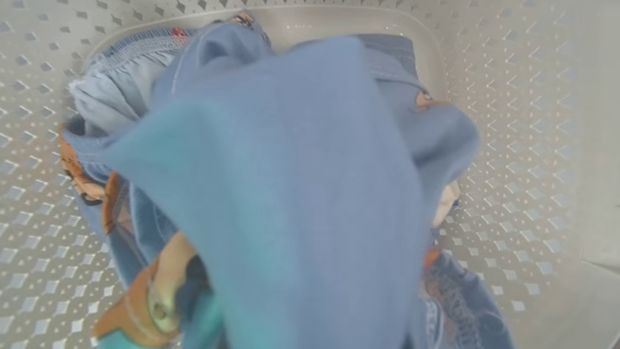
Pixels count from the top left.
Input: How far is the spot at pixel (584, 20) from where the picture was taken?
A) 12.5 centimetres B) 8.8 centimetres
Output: A) 12.5 centimetres
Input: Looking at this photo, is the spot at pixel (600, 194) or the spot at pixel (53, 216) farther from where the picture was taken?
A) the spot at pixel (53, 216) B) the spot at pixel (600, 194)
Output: A) the spot at pixel (53, 216)
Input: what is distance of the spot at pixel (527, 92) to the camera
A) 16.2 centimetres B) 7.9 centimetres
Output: A) 16.2 centimetres
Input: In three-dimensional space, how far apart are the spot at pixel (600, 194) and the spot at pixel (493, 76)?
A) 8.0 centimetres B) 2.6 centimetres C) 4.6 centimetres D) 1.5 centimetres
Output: A) 8.0 centimetres
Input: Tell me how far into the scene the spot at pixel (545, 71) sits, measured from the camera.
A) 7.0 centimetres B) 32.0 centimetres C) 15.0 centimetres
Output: C) 15.0 centimetres
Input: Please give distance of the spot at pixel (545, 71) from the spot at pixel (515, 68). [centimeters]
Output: 1.7 centimetres
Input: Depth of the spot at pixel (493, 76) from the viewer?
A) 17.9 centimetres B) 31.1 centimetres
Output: A) 17.9 centimetres
